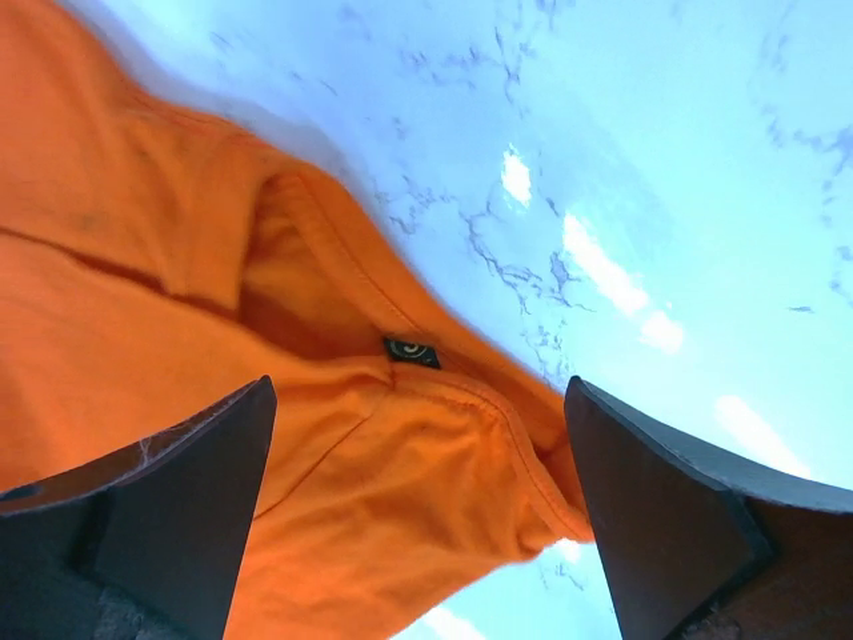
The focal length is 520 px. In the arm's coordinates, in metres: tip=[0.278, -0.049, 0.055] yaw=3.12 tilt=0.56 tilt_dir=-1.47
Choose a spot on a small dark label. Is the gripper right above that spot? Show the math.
Small dark label: at (404, 352)
Spot straight below the gripper: (426, 351)
Error right in the picture ≈ -0.008 m
Error up in the picture ≈ 0.000 m
Picture right, in the arm's axes = (cos(yaw), sin(yaw)) = (cos(3.12), sin(3.12)) = (-1.000, 0.022)
Picture up, in the arm's axes = (-sin(yaw), cos(yaw)) = (-0.022, -1.000)
Move = error right × picture right + error up × picture up = -0.008 × (-1.000, 0.022) + 0.000 × (-0.022, -1.000) = (0.008, 0.000) m
Goal = tip + move = (0.278, -0.049) + (0.008, 0.000) = (0.286, -0.049) m
Distance to move = √(0.008² + 0.000²) = 0.008 m
Lined up (within 0.02 m)? 0.008 < 0.02, so yes
